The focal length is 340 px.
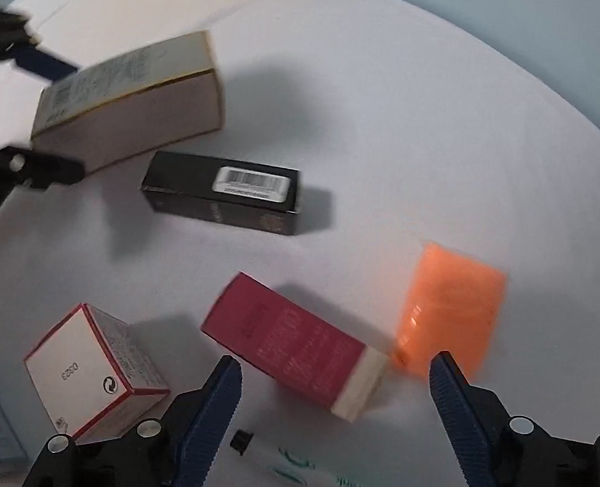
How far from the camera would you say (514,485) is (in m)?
0.040

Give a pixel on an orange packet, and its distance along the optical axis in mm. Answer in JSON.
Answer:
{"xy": [448, 314], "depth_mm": 132}

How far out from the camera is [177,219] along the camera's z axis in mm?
160

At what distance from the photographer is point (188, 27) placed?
9.28 inches

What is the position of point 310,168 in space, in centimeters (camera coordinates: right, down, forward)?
(0.5, -4.0, 17.6)

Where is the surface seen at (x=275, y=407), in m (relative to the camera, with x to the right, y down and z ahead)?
(-0.011, 0.067, 0.127)

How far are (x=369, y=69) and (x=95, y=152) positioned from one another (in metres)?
0.188

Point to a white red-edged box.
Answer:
[95,369]

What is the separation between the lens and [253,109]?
193 mm

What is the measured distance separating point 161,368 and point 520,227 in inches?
8.14

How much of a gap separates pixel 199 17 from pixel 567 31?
354mm

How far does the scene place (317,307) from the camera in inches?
5.75

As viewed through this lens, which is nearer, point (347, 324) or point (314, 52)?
point (347, 324)

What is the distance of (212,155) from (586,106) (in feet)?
1.246

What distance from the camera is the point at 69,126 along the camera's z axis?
144mm

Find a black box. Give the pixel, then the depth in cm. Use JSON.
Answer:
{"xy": [227, 198], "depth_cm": 14.4}

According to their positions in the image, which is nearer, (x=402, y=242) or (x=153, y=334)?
(x=153, y=334)

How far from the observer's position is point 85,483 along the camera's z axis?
51mm

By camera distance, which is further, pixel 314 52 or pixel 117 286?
pixel 314 52

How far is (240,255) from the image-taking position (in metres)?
0.154

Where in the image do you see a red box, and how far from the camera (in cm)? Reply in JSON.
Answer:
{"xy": [299, 341], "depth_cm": 11.6}
